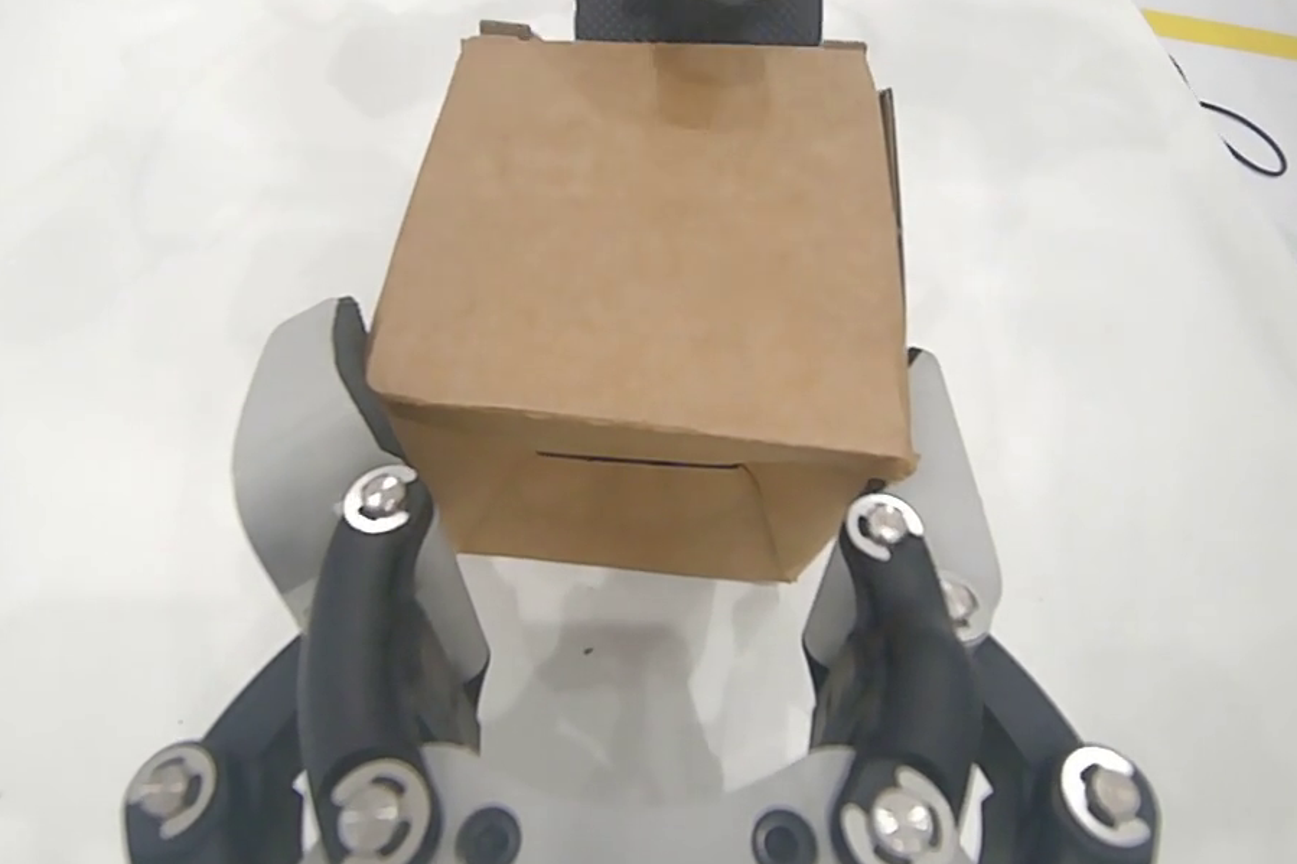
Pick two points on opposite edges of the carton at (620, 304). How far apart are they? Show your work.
True size ≈ 7.8 cm
Endpoints: (379, 294), (905, 317)
Size in the image = √((905 − 379)² + (317 − 294)²) = 527 px
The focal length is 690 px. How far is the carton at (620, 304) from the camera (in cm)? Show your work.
Distance from the camera = focal length × true size ÷ size in the image = 690 × 7.8 ÷ 527 = 10.2 cm
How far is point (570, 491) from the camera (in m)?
0.118
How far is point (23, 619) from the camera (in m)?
0.140
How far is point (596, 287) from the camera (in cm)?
10.3
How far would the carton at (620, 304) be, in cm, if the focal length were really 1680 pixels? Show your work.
Distance from the camera = focal length × true size ÷ size in the image = 1680 × 7.8 ÷ 527 = 24.9 cm
